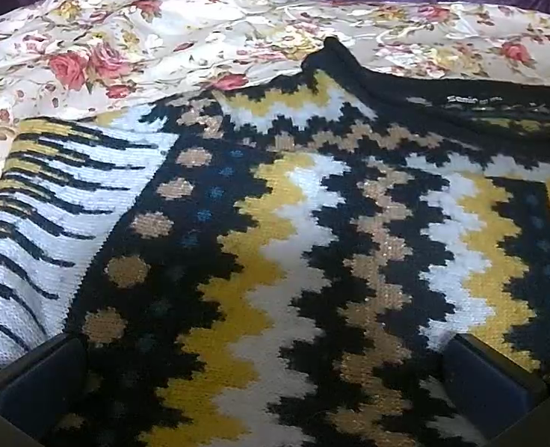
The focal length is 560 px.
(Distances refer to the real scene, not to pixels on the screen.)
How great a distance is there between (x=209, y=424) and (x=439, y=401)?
0.050 metres

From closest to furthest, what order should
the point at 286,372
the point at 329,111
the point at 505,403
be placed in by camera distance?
the point at 505,403, the point at 286,372, the point at 329,111

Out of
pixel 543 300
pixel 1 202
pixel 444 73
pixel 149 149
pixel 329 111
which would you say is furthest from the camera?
pixel 444 73

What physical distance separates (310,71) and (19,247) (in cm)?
15.9

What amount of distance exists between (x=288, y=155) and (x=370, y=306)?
71 millimetres

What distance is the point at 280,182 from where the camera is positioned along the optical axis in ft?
0.594

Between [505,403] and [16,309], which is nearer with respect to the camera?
[505,403]

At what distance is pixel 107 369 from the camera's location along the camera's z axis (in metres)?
0.124

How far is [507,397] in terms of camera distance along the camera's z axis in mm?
97

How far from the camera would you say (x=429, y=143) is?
214mm

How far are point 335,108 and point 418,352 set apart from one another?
0.129m

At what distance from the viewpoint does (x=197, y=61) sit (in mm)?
289

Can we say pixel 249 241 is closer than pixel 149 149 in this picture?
Yes

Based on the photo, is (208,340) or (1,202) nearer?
(208,340)

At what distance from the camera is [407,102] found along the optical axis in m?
0.244

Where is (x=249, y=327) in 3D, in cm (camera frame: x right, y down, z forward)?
(-0.6, 2.6, 13.5)

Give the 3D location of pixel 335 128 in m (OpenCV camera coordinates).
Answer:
(0.024, -0.038, 0.219)

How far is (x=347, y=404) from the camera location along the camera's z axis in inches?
4.53

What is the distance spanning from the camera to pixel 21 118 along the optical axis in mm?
218

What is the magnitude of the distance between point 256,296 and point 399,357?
0.040 metres

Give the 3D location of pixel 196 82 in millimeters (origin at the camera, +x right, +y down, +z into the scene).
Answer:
(-40, -71, 273)

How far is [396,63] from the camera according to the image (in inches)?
11.54

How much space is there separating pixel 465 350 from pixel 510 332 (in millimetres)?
27
